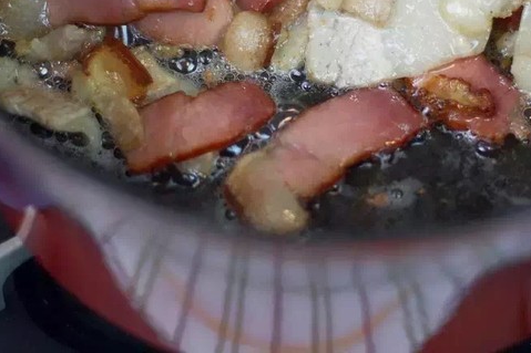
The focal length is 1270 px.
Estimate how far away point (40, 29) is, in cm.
34.6
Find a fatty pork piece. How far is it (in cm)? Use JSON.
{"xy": [410, 28], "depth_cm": 34.6}
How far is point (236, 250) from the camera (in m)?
0.26
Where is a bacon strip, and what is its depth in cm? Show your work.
Pixel: (318, 154)
Opposite edges: (238, 207), (402, 99)
Apparent span = √((402 - 238)² + (207 - 99)²) = 196 px
True span ≈ 5.1 cm
Distance from the camera = focal length · true span / apparent span = 1270 · 5.1 / 196 = 33.0 cm
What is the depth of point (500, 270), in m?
0.27
